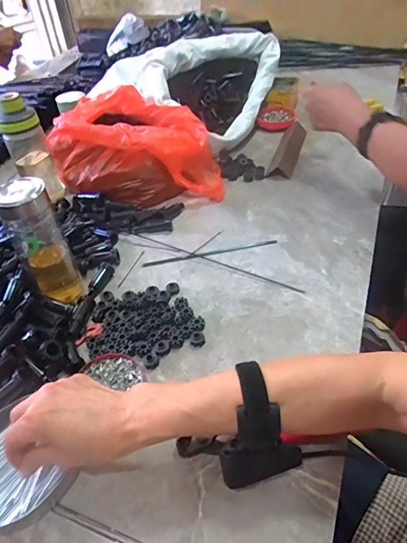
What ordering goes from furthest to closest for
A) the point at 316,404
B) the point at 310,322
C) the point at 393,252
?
the point at 393,252, the point at 310,322, the point at 316,404

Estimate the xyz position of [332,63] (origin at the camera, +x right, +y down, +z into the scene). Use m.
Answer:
(0.382, -0.613, 1.224)

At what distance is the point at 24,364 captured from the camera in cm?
43.7

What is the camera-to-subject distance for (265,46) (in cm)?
98.4

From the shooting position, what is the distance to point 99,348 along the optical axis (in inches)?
19.17

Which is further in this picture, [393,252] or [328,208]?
[393,252]

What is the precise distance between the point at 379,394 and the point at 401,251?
2.164 feet

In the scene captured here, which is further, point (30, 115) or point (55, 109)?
point (55, 109)

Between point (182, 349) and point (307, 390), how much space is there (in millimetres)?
204

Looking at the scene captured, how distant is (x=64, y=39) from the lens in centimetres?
249.3

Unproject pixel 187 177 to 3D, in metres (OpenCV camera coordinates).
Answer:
(-0.030, -0.168, 0.723)

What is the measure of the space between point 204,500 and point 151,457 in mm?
66

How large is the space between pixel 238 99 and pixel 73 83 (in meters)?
0.450

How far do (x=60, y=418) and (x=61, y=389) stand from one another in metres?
0.027

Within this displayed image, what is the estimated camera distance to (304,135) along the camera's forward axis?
2.886 ft

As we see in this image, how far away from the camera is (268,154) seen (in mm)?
885

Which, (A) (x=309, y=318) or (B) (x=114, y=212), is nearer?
(A) (x=309, y=318)

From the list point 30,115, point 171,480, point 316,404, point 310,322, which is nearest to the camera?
point 316,404

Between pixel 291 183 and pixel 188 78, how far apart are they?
0.412 meters

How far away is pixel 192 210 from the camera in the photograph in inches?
28.38

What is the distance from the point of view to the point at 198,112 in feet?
3.107

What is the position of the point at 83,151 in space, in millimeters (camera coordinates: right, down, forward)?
(-212, -211, 710)

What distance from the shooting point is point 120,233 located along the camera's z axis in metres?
0.669
